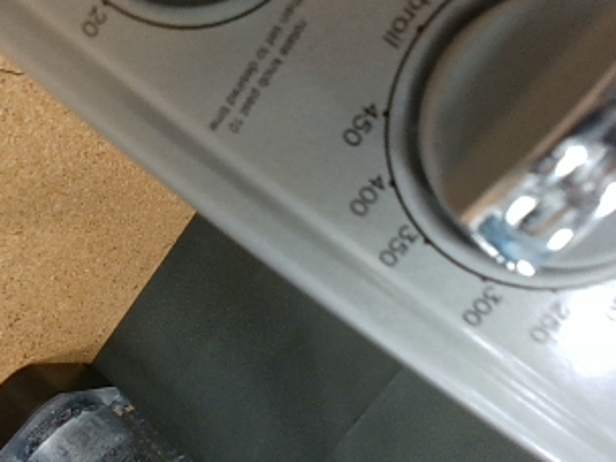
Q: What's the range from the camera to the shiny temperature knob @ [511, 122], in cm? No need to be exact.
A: About 7 centimeters.
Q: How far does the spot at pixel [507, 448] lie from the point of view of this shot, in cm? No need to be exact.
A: Somewhere near 42 centimeters.
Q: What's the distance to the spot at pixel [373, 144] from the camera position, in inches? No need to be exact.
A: It's roughly 3 inches from the lens.
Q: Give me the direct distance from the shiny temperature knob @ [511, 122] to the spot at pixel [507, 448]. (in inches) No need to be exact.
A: The distance is about 16 inches.
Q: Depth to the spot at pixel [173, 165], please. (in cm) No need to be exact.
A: It's roughly 9 centimeters from the lens.
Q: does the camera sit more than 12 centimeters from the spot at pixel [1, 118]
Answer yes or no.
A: yes
